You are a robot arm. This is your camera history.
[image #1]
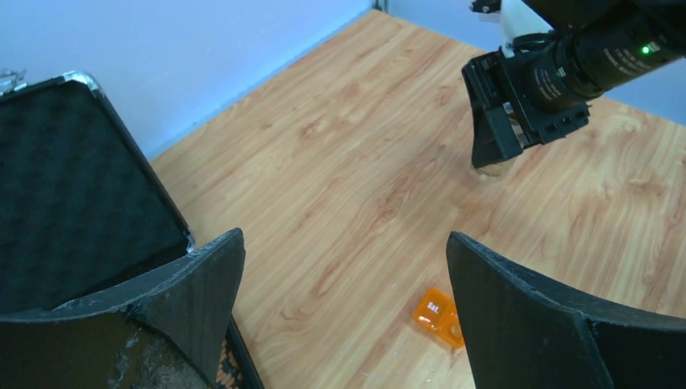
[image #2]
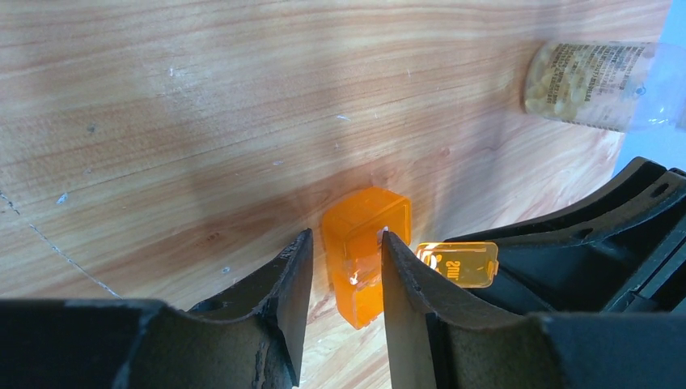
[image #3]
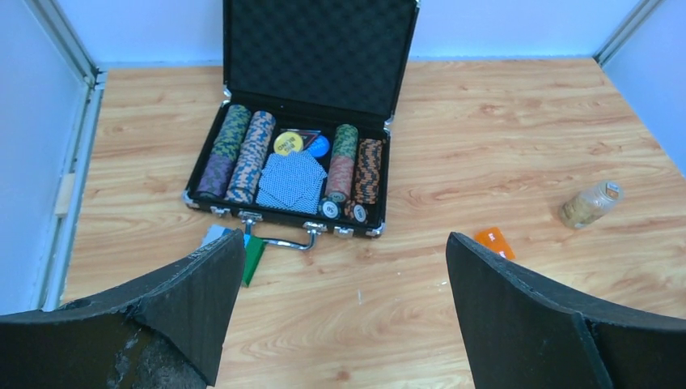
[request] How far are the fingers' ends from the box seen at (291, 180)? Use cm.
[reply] 41.5 cm
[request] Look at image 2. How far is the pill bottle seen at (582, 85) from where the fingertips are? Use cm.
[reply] 17.5 cm
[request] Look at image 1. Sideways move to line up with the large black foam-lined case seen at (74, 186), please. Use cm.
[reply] Left by 26.9 cm
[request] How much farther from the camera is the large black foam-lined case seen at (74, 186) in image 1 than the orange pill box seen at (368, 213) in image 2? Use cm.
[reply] 19.2 cm
